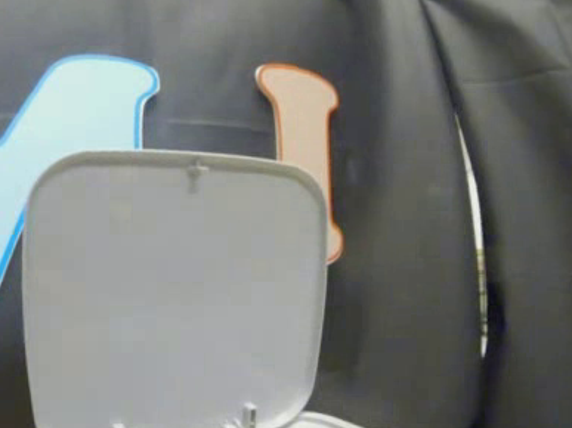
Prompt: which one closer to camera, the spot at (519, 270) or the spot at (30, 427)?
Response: the spot at (30, 427)

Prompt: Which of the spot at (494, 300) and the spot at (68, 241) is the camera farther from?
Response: the spot at (494, 300)

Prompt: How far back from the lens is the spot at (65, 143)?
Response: 52.9 centimetres

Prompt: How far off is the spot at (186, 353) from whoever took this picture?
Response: 31.2 centimetres

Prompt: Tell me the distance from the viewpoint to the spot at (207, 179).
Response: 33.2 centimetres

